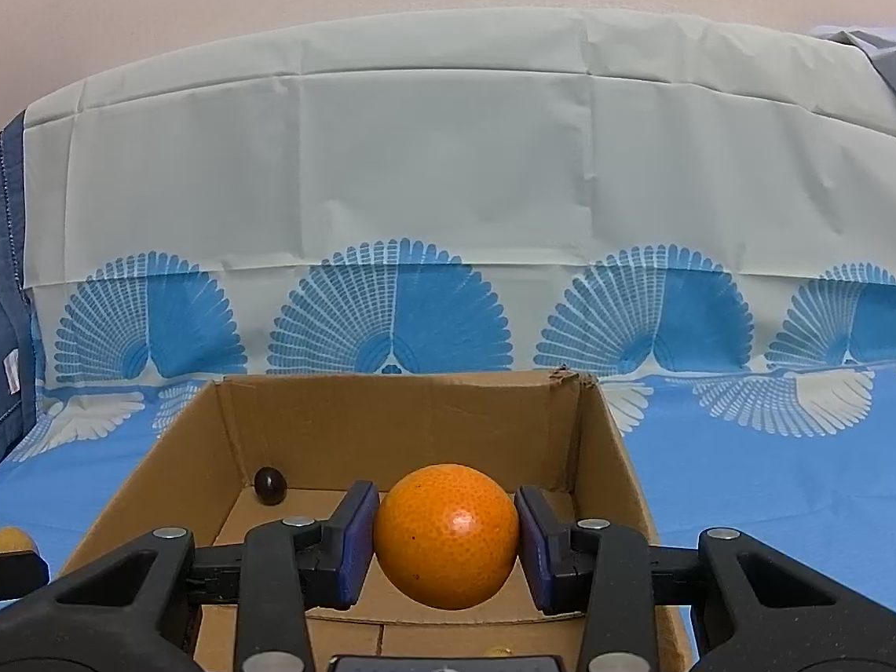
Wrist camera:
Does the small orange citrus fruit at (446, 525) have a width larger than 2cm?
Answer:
Yes
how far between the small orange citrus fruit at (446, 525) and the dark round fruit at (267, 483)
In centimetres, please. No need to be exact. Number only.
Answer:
36
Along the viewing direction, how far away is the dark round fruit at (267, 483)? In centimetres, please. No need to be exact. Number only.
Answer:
44
